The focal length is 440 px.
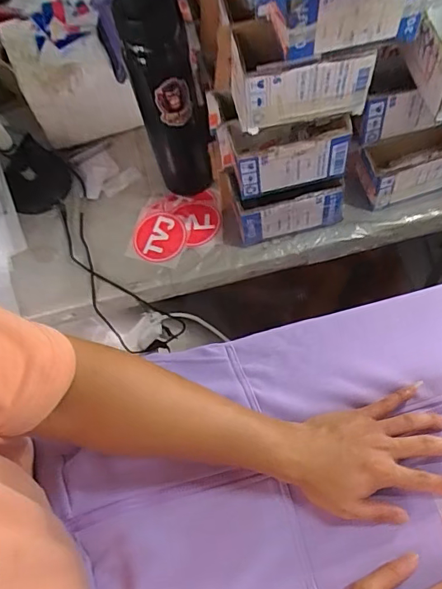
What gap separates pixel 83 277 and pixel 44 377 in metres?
0.444

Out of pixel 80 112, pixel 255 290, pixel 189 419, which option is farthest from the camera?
pixel 255 290

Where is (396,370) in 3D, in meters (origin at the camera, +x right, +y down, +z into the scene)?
(0.197, 0.085, 0.469)

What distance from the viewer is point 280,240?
742 millimetres

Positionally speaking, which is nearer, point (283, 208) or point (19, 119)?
point (283, 208)

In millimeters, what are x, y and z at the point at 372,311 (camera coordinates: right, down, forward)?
(179, 22, 512)

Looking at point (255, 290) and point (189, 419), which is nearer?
point (189, 419)

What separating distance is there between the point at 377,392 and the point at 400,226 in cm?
37.3

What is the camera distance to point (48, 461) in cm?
47.6

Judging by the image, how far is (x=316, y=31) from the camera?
51.7cm

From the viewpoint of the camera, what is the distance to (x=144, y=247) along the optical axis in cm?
76.9

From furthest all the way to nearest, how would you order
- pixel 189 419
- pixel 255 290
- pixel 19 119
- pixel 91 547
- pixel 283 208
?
pixel 255 290 → pixel 19 119 → pixel 283 208 → pixel 91 547 → pixel 189 419

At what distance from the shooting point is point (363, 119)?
0.668m

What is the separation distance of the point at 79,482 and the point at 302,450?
0.242m

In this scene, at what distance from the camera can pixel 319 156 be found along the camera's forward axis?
2.076ft

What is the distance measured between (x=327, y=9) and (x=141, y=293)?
434mm

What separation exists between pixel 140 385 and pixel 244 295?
112.1 cm

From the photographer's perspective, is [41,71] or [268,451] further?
[41,71]

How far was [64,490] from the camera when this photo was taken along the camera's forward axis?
46.0cm

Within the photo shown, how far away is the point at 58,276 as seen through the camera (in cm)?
75.9

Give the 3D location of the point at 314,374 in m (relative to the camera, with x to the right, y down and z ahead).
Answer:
(0.105, 0.092, 0.483)

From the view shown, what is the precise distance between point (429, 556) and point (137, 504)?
302mm

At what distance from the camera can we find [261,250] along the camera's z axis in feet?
2.431
